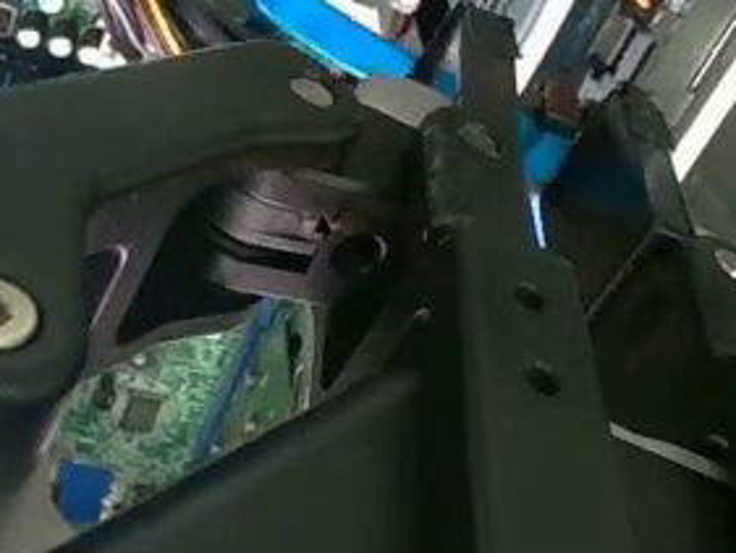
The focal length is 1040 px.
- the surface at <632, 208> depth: 0.128 meters
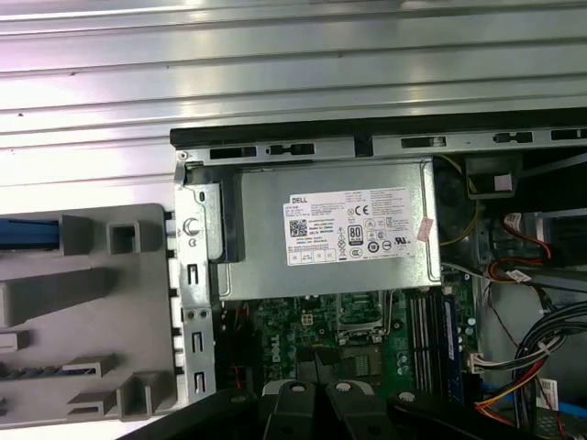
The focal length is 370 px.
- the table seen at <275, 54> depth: 0.386 meters
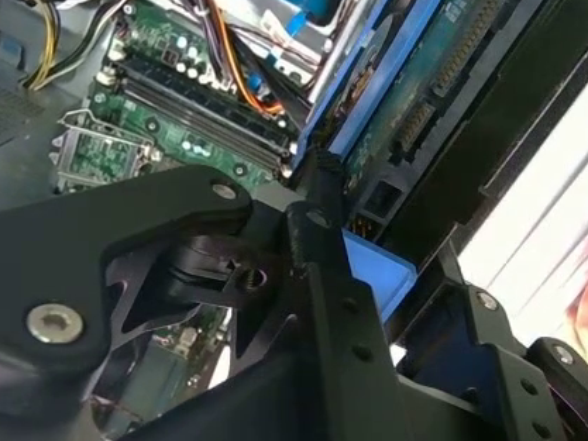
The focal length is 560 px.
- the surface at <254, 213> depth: 0.117 meters
